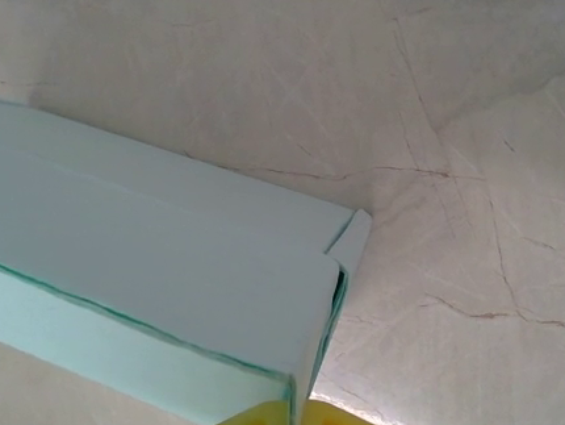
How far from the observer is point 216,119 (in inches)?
8.07

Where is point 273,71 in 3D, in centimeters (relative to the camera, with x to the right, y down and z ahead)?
(-0.3, -5.3, 19.8)

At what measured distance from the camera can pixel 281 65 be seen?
7.75 inches

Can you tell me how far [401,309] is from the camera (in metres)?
0.194

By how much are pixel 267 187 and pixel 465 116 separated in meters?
0.076

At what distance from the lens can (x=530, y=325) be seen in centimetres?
18.4

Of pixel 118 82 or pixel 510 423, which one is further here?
pixel 118 82

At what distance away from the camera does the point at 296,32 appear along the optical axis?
195 mm

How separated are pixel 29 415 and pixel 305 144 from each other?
183 millimetres

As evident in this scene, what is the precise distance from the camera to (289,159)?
0.199 m

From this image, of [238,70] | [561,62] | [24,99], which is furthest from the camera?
[24,99]

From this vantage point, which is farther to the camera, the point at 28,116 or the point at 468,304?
the point at 28,116

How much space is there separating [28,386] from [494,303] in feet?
0.688

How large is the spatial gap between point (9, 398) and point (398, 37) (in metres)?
0.236

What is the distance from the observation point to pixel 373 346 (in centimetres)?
19.8

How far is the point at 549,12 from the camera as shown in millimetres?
174

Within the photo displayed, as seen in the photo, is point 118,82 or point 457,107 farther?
point 118,82

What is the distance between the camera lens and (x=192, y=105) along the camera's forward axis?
20.7 centimetres

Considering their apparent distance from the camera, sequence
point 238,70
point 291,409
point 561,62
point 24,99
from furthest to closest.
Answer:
point 24,99 → point 238,70 → point 561,62 → point 291,409

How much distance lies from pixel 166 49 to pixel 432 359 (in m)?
0.159

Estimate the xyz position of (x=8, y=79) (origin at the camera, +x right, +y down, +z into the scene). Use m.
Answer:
(-0.119, -0.058, 0.226)

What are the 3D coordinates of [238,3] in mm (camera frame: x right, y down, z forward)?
(-17, -79, 199)

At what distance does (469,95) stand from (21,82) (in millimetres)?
184
